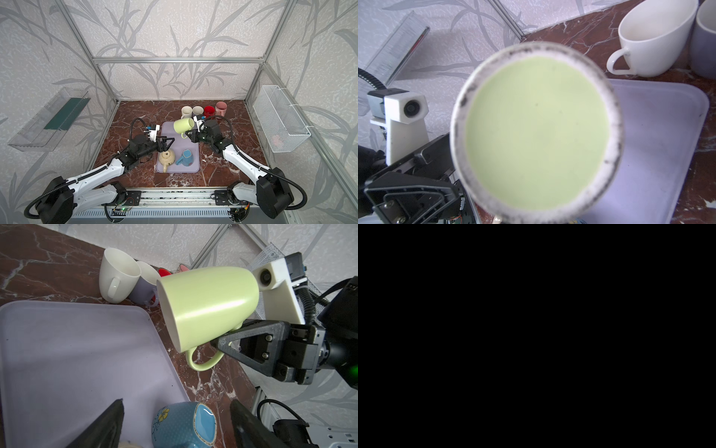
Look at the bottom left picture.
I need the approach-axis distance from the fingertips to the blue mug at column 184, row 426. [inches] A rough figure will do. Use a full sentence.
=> Ignoring sideways offset, the blue mug at column 184, row 426 is ahead of the fingertips along the gripper's pointing direction by 2 in.
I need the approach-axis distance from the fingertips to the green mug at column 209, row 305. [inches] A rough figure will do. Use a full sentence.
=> Ignoring sideways offset, the green mug at column 209, row 305 is ahead of the fingertips along the gripper's pointing direction by 2 in.
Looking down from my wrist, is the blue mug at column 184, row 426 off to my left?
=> Nope
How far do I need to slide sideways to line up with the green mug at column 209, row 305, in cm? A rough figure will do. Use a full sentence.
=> Lining my fingers up with the green mug at column 209, row 305 takes a sideways move of 3 cm right.
